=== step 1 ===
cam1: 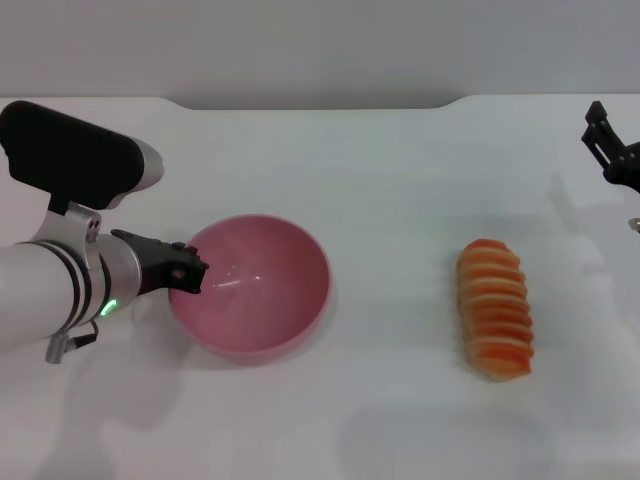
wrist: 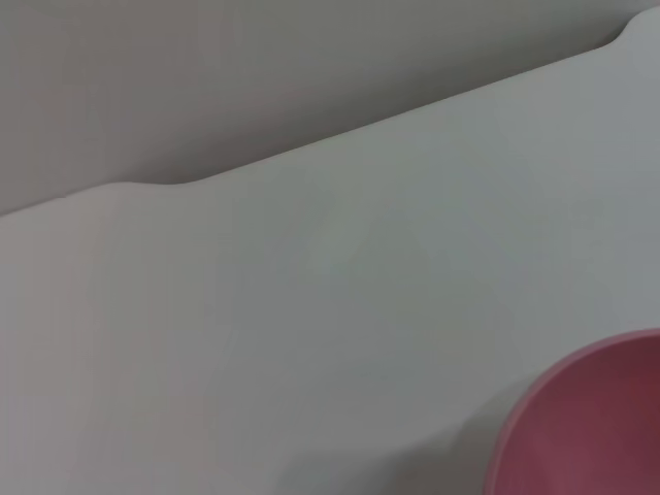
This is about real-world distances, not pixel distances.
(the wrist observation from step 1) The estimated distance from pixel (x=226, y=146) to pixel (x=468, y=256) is 6.9 inches.
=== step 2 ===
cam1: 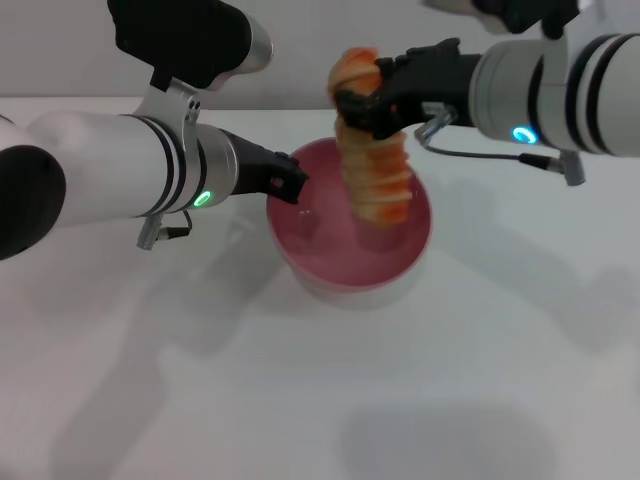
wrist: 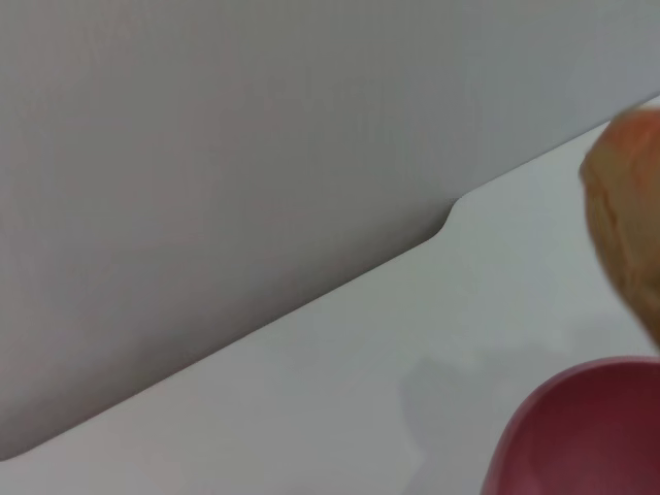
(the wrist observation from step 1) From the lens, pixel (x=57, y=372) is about 12.2 inches away.
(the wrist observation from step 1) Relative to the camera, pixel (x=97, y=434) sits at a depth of 11.4 inches.
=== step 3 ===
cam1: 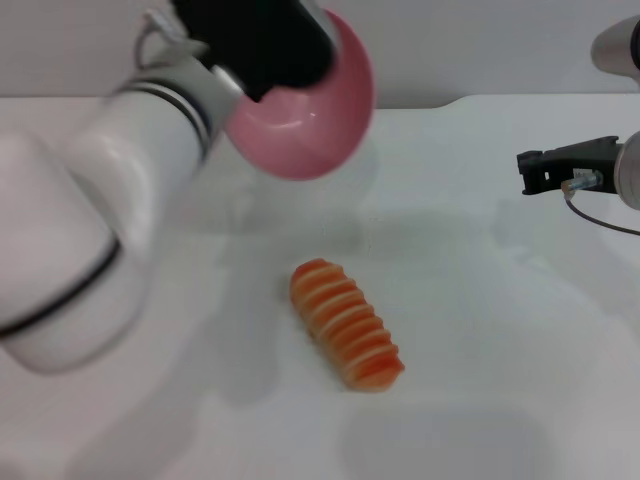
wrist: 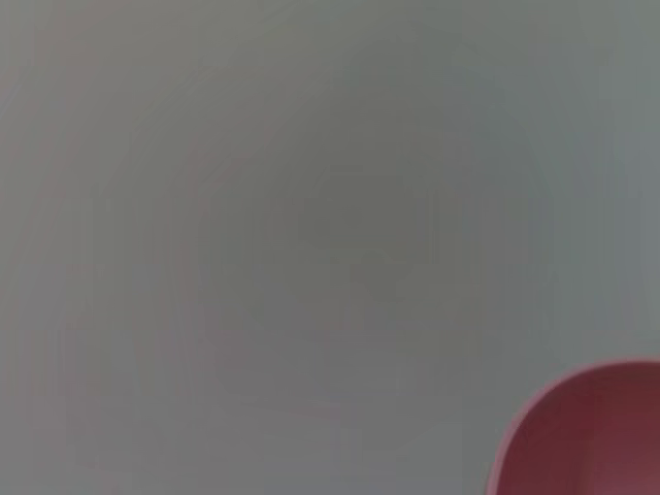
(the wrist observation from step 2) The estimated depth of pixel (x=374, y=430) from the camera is 13.9 inches.
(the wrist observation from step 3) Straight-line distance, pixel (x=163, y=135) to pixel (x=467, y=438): 10.1 inches.
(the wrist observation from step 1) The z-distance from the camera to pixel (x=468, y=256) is 13.1 inches.
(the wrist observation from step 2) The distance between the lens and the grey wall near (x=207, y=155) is 13.5 inches.
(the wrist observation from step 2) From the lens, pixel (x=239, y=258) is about 15.8 inches away.
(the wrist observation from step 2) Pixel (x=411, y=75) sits 15.5 inches from the camera.
